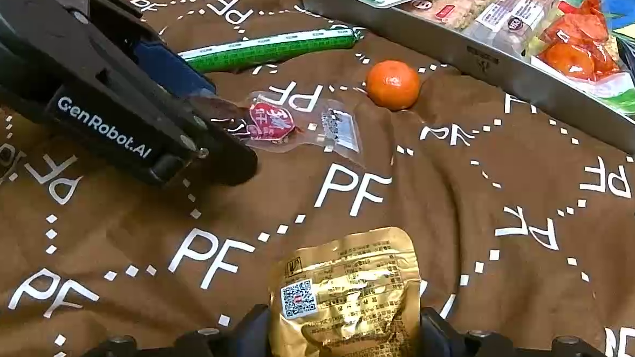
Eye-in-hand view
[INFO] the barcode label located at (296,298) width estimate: 12 mm
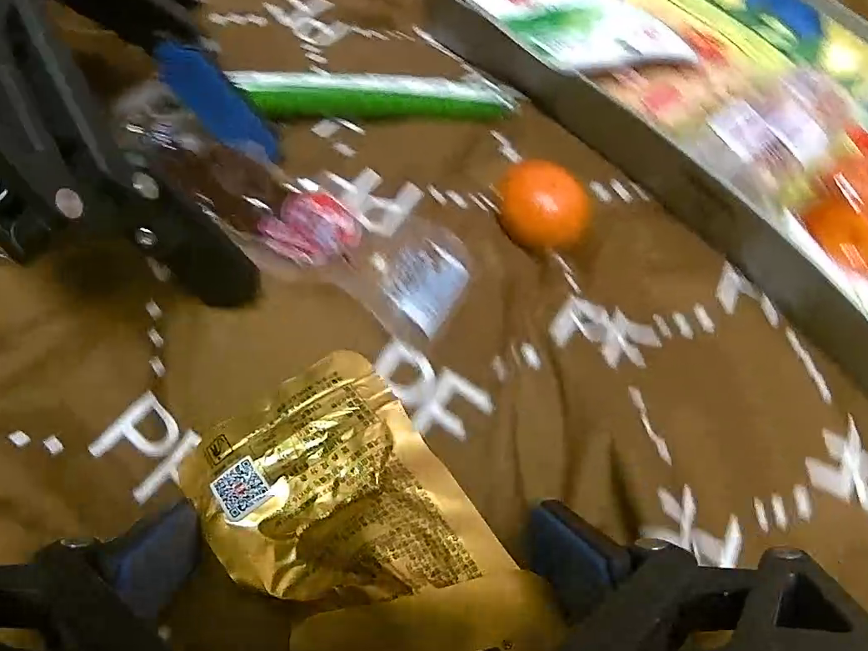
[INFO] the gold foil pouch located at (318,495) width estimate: 47 mm
